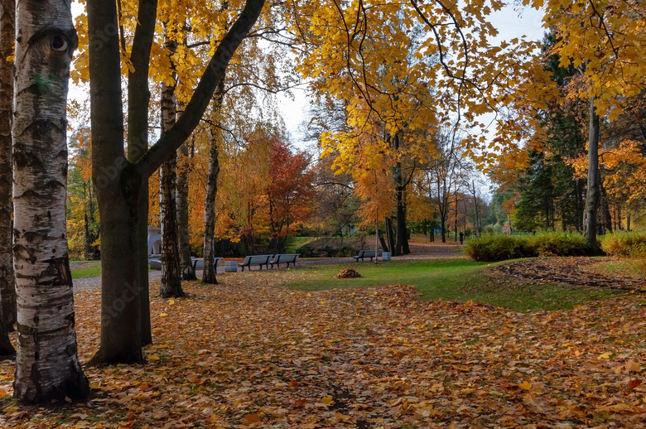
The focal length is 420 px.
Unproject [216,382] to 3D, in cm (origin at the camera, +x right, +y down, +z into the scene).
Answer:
(-104, 161, 406)

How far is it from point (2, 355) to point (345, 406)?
4.26 meters

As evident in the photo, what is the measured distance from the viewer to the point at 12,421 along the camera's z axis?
2840 mm

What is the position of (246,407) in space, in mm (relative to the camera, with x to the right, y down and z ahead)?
(-632, 1567, 3457)

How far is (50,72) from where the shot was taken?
306cm

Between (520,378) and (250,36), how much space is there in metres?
11.2

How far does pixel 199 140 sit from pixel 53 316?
1021 cm

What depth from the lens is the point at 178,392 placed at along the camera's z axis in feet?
12.2

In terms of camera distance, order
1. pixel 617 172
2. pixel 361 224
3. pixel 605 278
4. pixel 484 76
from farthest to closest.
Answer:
pixel 361 224 → pixel 617 172 → pixel 605 278 → pixel 484 76

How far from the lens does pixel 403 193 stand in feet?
82.3

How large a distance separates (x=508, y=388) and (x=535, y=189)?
108 feet

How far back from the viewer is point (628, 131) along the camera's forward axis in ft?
74.7

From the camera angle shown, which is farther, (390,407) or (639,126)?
(639,126)

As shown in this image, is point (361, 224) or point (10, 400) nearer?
point (10, 400)

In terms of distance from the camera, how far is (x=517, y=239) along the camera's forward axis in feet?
52.4

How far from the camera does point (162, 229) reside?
9.83m

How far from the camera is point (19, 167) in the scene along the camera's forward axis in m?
2.98

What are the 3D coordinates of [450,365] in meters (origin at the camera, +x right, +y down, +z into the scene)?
(1.38, 1.64, 4.69)

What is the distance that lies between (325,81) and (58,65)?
4.21 metres

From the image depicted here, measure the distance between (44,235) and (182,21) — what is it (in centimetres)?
473

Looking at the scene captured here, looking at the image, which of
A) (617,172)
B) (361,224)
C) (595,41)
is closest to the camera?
(595,41)

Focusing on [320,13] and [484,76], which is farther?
[320,13]

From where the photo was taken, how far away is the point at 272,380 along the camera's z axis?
13.7ft
